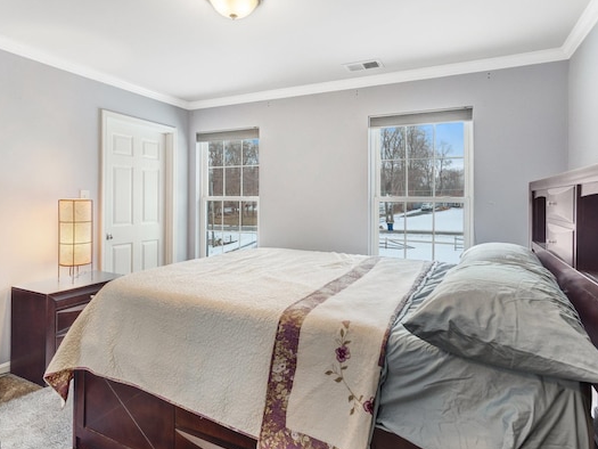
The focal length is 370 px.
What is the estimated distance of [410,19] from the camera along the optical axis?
2.43m

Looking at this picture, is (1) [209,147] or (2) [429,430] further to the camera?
(1) [209,147]

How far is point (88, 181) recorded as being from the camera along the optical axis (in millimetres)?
3311

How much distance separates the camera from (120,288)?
5.92 feet

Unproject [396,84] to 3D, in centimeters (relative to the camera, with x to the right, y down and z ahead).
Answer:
(89, -127, 341)

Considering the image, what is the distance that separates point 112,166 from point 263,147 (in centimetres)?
153

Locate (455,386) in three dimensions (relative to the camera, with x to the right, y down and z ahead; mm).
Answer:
(472, 493, 1145)

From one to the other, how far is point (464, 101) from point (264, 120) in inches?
76.3

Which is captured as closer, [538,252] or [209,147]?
[538,252]

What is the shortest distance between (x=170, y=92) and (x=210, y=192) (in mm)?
1194

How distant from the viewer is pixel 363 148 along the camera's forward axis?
356cm

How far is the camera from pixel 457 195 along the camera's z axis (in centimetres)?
334

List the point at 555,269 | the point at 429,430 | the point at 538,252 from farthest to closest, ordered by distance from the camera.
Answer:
the point at 538,252, the point at 555,269, the point at 429,430

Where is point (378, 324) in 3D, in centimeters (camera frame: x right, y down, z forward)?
(29, 36, 135)

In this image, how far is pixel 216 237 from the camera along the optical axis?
177 inches

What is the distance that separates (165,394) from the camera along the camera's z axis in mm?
1537

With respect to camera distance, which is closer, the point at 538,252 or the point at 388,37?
the point at 538,252

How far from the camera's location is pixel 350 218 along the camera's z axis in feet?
11.9

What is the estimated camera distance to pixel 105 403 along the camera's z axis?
69.6 inches

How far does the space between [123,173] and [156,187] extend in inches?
18.4

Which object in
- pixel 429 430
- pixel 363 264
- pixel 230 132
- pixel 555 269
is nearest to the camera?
pixel 429 430

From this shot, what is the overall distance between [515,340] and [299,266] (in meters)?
1.61

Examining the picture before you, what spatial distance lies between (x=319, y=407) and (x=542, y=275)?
1.00 meters
